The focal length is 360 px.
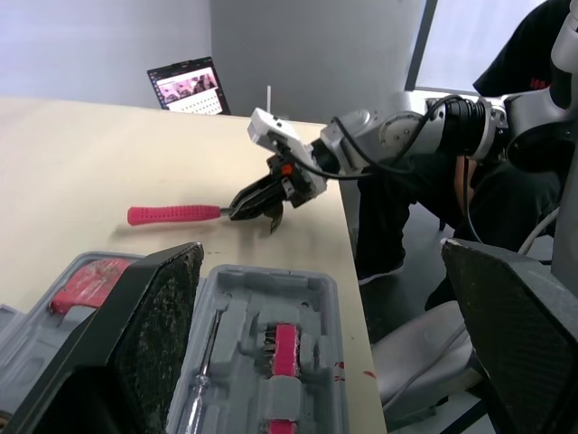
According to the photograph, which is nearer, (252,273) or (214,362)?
(214,362)

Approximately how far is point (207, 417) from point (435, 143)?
312mm

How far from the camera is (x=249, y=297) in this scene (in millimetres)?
313

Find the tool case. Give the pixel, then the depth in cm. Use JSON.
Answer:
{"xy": [264, 291], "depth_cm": 32.2}

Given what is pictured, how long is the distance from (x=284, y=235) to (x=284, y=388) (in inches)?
7.72

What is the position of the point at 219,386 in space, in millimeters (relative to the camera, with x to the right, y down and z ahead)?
(-52, 118, 248)

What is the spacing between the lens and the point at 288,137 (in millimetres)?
353

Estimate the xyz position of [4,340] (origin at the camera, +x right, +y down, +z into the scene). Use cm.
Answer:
(-21.2, 9.0, 25.9)

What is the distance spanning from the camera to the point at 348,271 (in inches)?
14.38

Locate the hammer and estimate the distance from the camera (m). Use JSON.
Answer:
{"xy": [172, 216], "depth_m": 0.403}

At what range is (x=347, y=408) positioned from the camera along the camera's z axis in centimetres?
23.2

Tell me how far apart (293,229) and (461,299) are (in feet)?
1.078

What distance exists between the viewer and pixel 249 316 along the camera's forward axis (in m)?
0.292

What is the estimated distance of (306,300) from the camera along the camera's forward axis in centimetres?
31.2

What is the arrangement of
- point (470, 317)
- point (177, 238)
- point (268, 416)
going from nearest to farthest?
point (470, 317) < point (268, 416) < point (177, 238)

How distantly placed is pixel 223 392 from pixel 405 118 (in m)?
0.284

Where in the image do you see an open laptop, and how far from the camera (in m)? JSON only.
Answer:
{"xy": [188, 86], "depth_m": 1.024}

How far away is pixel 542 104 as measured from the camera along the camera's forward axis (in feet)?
1.035

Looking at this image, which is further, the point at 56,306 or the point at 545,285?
the point at 56,306

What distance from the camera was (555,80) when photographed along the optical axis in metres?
0.298
